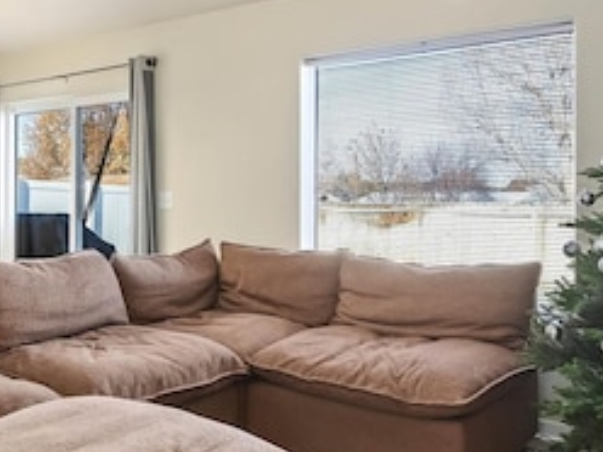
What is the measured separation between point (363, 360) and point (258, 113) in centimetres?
203

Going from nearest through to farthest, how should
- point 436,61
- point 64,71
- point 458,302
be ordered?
point 458,302
point 436,61
point 64,71

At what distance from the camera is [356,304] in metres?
3.69

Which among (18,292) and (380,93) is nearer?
(18,292)

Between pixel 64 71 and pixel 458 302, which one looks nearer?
pixel 458 302

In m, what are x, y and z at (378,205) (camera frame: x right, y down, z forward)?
(0.41, -0.13, 4.33)

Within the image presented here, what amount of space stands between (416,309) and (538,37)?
4.98 ft

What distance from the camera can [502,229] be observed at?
3971 millimetres

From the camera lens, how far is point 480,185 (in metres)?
4.02

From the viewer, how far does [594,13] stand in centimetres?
357

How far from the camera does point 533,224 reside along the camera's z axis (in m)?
3.89

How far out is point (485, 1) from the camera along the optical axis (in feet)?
12.5

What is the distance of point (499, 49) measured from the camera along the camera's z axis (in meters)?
3.91

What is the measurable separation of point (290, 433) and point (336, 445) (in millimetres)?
220

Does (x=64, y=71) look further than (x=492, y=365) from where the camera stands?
Yes

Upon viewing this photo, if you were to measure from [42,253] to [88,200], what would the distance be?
0.72m

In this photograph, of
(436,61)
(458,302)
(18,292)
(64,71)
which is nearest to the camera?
(18,292)

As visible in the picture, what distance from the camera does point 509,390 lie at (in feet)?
10.4

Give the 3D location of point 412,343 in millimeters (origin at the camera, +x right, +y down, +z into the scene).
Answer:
(456, 513, 3329)

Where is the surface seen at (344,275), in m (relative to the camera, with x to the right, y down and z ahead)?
(0.19, 0.25, 3.78)

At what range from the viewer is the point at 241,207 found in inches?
183

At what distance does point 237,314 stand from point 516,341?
137cm

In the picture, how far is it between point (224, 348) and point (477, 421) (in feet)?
3.47
